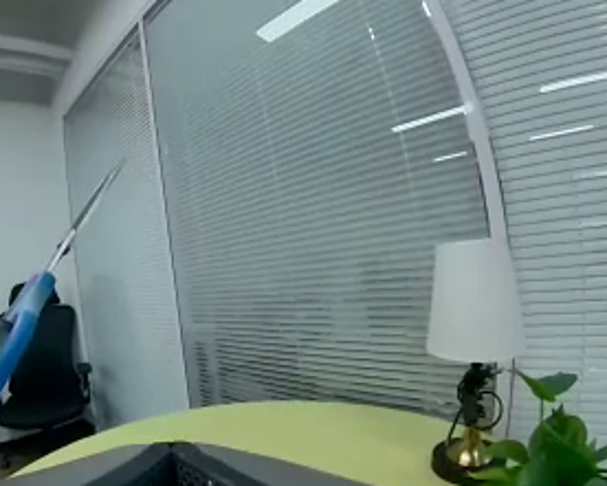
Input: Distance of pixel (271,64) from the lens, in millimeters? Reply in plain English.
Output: The z-distance from the camera to pixel (271,64) is 1012 mm.
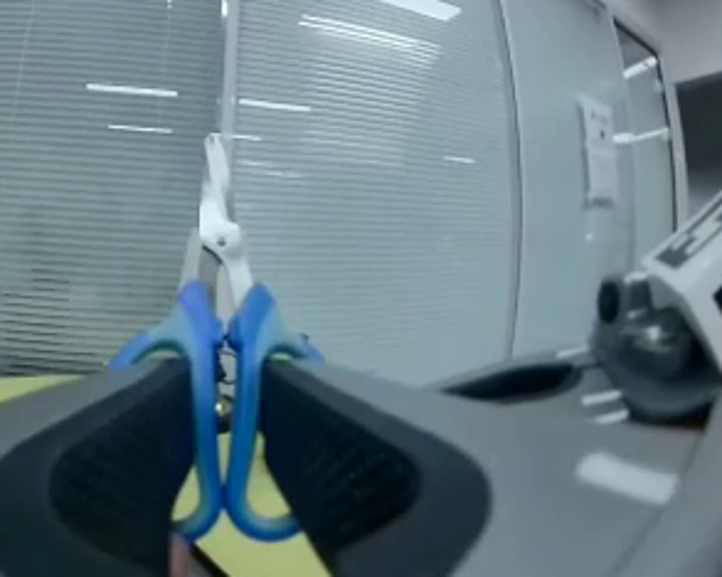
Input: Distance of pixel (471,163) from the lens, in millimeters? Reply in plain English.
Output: The z-distance from the camera to pixel (471,163) is 1284 mm.
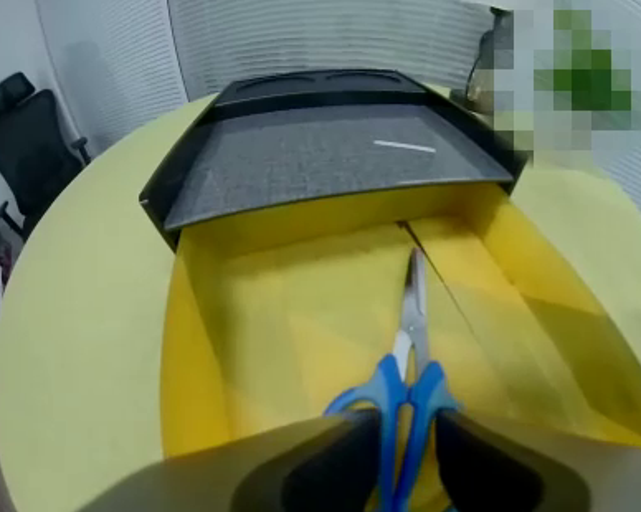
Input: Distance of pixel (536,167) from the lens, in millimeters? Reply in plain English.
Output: The z-distance from the camera to pixel (536,167) is 267 mm.
